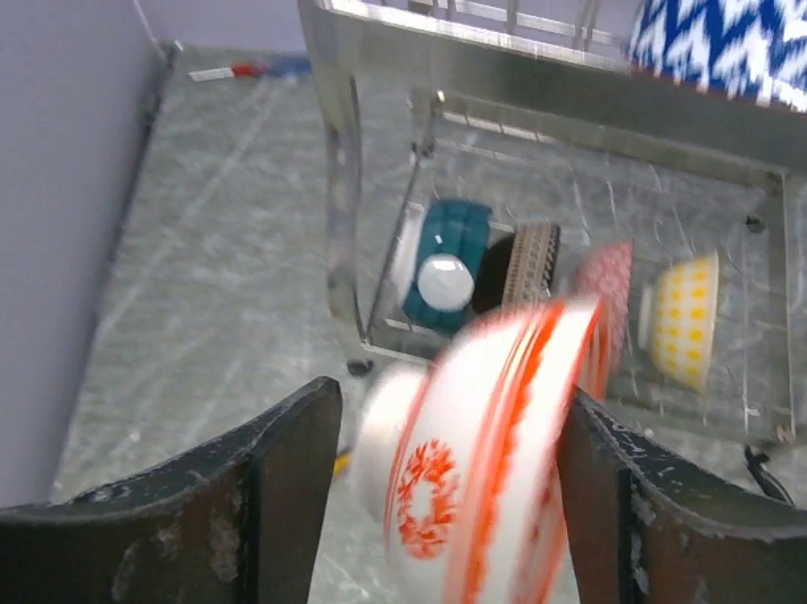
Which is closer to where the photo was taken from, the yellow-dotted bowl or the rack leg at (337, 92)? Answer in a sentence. The rack leg is nearer the lens.
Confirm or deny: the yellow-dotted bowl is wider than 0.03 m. Yes.
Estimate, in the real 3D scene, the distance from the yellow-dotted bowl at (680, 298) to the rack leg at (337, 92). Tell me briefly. About 0.292 m apart.
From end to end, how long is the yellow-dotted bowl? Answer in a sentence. I'd say 0.092 m.
